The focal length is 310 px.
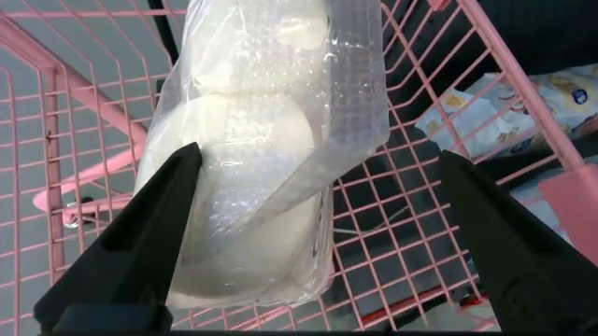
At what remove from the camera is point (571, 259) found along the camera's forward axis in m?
0.08

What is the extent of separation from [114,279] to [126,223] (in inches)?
0.84

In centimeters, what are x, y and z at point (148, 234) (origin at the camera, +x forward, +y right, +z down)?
(8.2, -4.0, 1.6)

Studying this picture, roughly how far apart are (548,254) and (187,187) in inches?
4.36

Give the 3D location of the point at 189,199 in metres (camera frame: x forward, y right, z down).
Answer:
(0.114, -0.040, 0.010)

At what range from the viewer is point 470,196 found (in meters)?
0.10

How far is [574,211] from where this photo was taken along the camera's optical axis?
0.17 metres

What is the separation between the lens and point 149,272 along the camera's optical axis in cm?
8.3

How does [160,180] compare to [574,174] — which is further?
[574,174]

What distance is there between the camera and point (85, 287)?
0.07 m

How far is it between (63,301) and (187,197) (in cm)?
5.0

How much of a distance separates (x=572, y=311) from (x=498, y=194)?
40mm

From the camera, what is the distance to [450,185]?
0.387 feet

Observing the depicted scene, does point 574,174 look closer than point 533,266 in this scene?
No

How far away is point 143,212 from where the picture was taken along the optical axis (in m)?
0.09

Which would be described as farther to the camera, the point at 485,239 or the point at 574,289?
the point at 485,239

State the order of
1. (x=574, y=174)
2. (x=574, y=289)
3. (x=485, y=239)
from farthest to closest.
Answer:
(x=574, y=174) > (x=485, y=239) > (x=574, y=289)

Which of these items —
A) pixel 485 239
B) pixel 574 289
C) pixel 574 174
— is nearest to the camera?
pixel 574 289

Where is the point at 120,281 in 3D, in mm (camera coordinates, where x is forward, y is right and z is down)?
(69, -40, 24)

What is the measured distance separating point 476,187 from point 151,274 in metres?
0.10

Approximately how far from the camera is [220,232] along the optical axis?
0.411ft

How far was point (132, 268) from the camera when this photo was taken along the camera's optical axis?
73 millimetres
